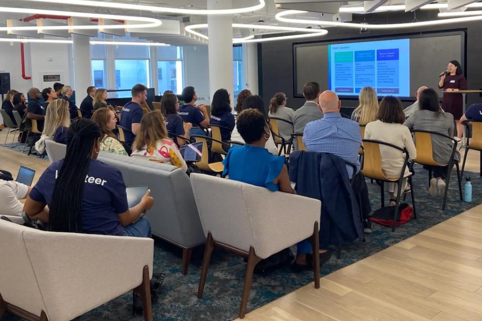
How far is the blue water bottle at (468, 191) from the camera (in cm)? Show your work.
Edges: (468, 177), (468, 202)
True size ≈ 27.3 cm
Size in pixels = 202 - 177 = 25 px
Focal length ≈ 460 px
Distance from the camera = focal length * true size / size in pixels = 460 * 27.3 / 25 = 502.3 cm
